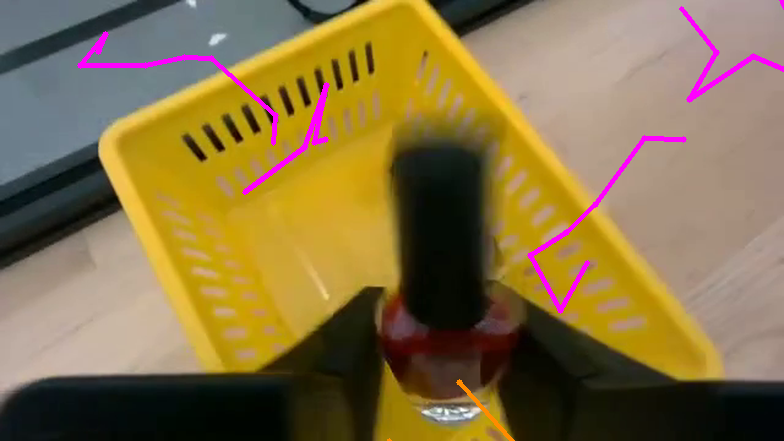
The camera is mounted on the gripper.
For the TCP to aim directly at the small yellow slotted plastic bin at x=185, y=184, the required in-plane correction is 85 mm to the left and 21 mm up.
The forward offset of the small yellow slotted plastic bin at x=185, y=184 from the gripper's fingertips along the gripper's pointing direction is 40 mm.
